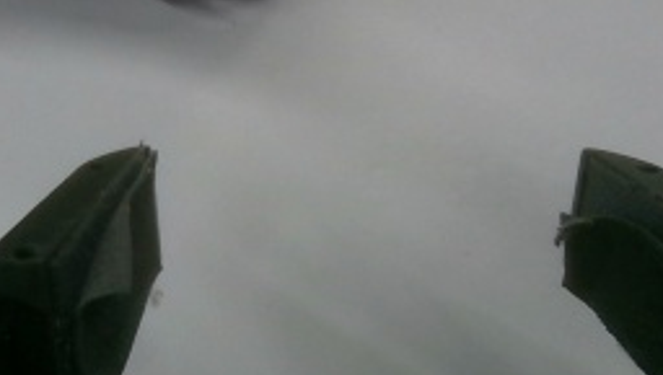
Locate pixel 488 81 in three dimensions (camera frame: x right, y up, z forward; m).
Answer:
(0.048, 0.033, 0.173)

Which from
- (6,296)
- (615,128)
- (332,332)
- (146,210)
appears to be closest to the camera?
(6,296)

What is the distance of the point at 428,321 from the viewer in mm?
135

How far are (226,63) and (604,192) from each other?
121mm

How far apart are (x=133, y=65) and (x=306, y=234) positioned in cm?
8.1

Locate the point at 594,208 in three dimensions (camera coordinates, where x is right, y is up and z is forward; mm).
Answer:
(42, -3, 92)

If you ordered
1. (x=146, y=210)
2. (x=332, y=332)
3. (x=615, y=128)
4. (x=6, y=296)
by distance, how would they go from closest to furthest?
(x=6, y=296) → (x=146, y=210) → (x=332, y=332) → (x=615, y=128)

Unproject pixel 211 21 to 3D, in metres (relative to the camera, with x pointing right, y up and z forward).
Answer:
(-0.041, 0.056, 0.184)

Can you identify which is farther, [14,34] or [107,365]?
[14,34]

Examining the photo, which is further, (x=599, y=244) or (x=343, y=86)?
(x=343, y=86)

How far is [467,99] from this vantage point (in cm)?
16.9

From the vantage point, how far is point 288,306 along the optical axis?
0.136 metres

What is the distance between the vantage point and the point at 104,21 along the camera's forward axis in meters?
0.184

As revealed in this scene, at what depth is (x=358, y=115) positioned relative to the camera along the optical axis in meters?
0.165

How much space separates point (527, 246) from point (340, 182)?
0.050 metres

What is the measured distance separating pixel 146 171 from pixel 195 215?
0.195ft

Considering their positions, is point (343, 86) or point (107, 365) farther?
point (343, 86)

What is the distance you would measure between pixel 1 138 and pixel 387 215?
11.3cm

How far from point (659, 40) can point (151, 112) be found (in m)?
0.163

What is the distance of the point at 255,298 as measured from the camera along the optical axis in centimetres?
13.7

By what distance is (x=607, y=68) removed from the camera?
6.94 inches

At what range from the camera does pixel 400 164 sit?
157 mm

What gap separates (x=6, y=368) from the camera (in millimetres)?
64
